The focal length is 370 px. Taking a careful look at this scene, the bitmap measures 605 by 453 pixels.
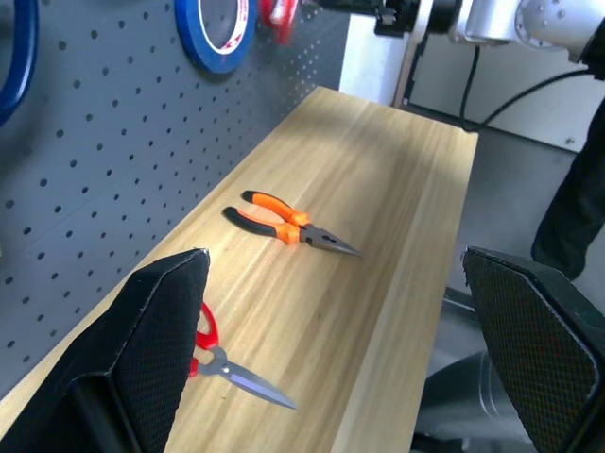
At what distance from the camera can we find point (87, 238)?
0.29 metres

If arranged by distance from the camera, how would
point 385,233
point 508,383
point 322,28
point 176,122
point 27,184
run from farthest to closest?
point 322,28, point 385,233, point 176,122, point 27,184, point 508,383

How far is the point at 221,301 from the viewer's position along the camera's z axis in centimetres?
32.9

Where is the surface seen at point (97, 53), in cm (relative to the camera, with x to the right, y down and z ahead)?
(-13.1, -11.3, 23.7)

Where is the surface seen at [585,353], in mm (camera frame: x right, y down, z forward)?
(47, 21, 60)

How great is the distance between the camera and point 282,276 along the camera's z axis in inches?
14.00

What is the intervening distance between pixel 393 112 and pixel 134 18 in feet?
1.45

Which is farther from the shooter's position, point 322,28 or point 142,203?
point 322,28

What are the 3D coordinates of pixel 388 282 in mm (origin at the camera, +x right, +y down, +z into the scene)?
(86, 55, 364)

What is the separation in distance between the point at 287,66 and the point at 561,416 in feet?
1.71

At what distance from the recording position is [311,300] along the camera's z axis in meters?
0.34

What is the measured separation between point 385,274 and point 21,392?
0.31 meters

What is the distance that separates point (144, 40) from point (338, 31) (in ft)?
1.57

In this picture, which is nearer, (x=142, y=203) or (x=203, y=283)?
(x=203, y=283)

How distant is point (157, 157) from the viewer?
1.082 feet

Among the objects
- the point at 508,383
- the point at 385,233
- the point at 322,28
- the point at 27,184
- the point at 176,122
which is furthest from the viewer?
the point at 322,28

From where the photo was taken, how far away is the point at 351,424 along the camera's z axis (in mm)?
269

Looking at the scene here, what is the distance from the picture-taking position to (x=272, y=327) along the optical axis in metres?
0.32

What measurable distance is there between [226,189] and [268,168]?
0.205 feet

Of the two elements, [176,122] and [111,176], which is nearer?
[111,176]

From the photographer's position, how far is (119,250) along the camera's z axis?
32.6cm

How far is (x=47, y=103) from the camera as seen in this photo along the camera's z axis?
8.57 inches

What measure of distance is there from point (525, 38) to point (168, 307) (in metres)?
0.39
